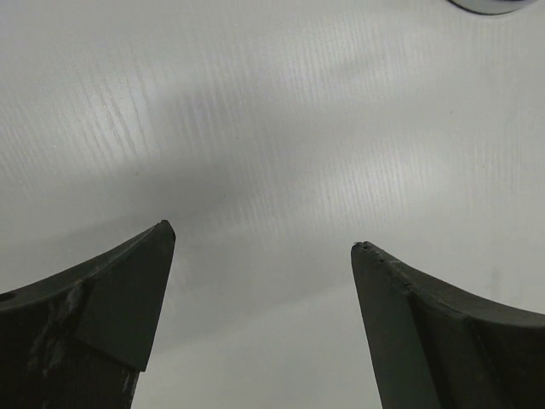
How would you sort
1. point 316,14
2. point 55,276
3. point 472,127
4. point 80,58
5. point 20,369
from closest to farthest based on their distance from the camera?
1. point 20,369
2. point 55,276
3. point 80,58
4. point 316,14
5. point 472,127

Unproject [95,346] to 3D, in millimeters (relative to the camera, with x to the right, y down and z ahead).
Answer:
(-47, 36, 87)

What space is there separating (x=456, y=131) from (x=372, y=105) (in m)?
0.071

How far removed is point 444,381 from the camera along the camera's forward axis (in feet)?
0.237

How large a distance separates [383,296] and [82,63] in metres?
0.180

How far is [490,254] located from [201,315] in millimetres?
234

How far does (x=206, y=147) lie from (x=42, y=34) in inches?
3.76

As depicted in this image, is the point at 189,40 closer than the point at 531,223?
Yes

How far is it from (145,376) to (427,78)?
271mm

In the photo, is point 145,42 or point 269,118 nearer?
point 145,42

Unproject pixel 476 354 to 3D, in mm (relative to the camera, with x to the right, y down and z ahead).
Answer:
(37, 27, 61)

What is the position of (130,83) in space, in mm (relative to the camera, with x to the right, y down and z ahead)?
(-77, -67, 177)

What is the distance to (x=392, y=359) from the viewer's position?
101 millimetres

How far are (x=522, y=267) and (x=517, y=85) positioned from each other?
0.496ft

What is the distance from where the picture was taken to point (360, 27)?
0.660 ft

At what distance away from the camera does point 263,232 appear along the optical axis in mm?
215

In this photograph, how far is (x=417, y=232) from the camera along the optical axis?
0.247m

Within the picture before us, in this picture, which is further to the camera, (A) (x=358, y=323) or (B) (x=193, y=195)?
(A) (x=358, y=323)

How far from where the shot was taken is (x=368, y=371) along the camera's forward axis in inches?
10.48

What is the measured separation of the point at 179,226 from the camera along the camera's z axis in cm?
20.1

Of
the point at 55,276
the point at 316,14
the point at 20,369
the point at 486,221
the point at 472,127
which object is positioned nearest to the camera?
the point at 20,369

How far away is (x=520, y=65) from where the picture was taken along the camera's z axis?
0.237 metres

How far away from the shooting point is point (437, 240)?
253 millimetres
